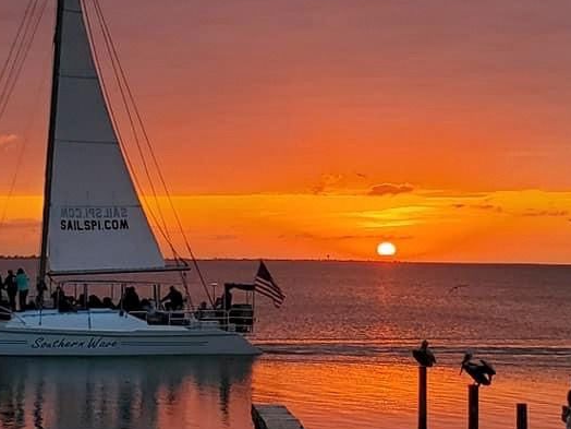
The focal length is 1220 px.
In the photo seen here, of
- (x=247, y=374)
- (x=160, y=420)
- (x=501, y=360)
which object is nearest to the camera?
(x=160, y=420)

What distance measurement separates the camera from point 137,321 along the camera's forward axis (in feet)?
141

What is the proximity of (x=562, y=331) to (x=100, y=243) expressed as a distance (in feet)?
126

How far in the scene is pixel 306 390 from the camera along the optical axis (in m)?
35.2

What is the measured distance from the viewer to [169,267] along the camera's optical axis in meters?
42.7

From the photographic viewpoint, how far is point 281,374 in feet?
130

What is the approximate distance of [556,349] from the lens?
54.5 meters

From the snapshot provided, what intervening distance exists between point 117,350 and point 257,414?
1718 centimetres

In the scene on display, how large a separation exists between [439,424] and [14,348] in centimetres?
1782

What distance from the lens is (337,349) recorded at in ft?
167

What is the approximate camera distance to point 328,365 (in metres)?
43.9

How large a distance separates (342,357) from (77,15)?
53.5 feet

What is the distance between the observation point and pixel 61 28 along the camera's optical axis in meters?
42.3

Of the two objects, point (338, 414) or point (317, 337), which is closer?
point (338, 414)

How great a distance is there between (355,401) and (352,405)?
37.6 inches

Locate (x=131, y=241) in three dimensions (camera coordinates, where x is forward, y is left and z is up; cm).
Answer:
(4309, 547, -97)

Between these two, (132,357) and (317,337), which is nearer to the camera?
(132,357)

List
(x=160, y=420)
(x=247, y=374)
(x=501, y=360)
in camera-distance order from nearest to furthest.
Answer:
(x=160, y=420)
(x=247, y=374)
(x=501, y=360)

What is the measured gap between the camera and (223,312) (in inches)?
1778

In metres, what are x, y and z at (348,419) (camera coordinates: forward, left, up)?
(28.91, -1.47, -4.84)

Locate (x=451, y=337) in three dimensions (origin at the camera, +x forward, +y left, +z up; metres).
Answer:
(64.96, -8.77, -6.51)

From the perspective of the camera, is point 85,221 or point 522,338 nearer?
point 85,221

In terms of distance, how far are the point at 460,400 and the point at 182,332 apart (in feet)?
40.0
